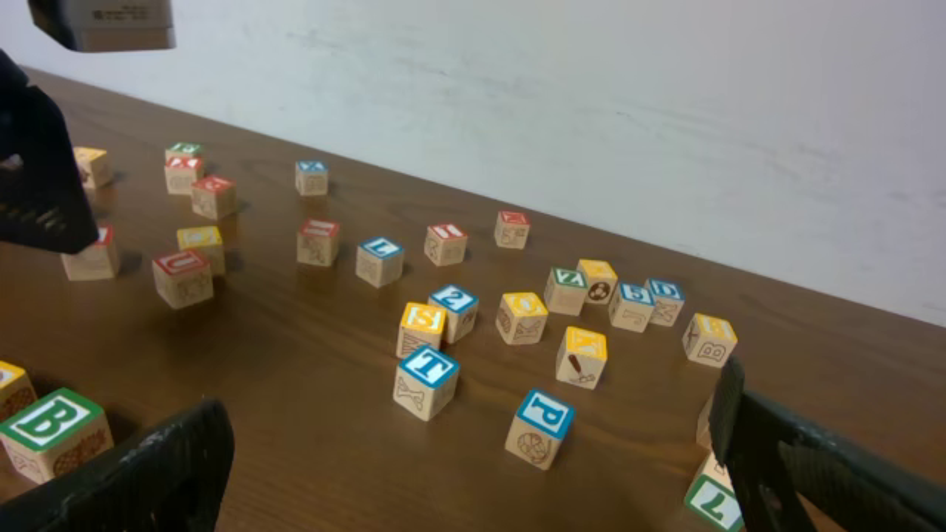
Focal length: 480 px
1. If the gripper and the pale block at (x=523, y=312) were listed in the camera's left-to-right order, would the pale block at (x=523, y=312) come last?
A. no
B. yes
B
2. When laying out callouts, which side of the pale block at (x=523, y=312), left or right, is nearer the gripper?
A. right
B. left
B
